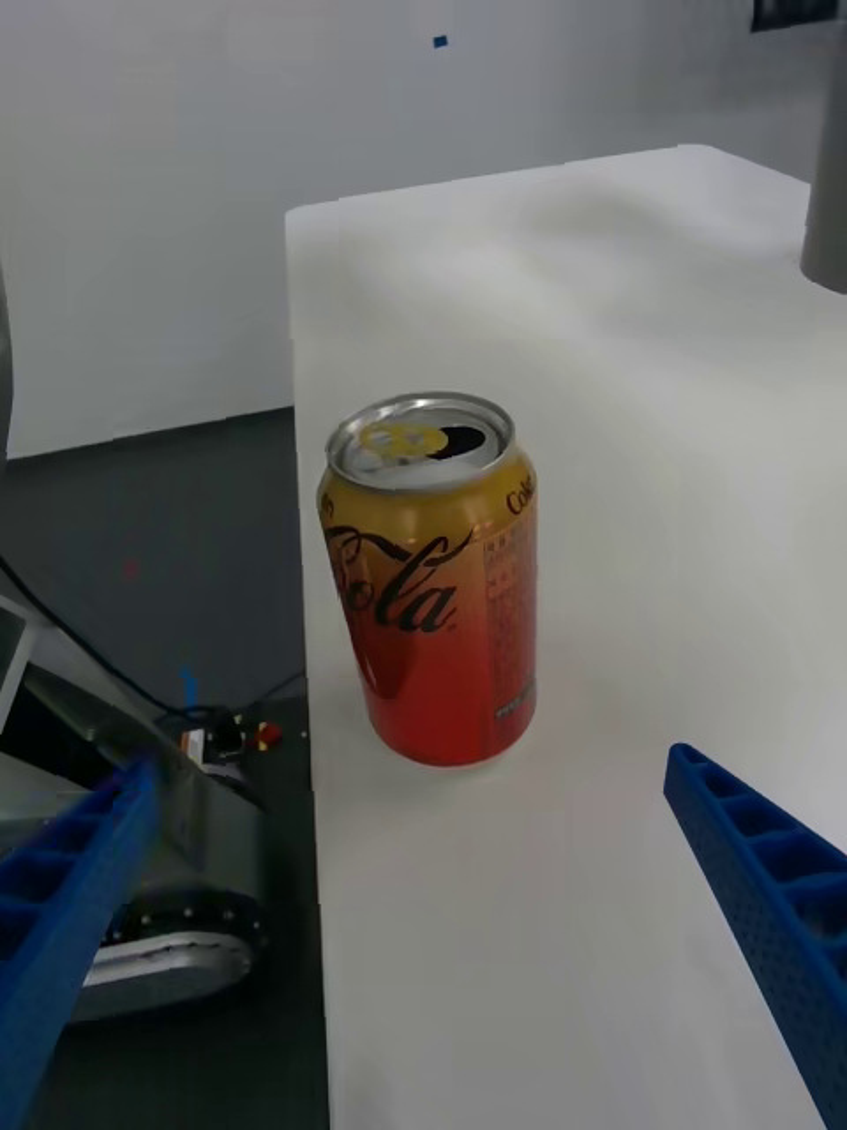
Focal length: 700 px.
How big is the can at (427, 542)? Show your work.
Physical size ≈ 12.6 cm
Endpoints: (427, 392), (427, 763)
Apparent size = 763 - 392 = 371 px
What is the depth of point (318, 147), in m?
1.681
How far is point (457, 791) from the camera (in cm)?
24.6
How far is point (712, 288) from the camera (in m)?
0.596
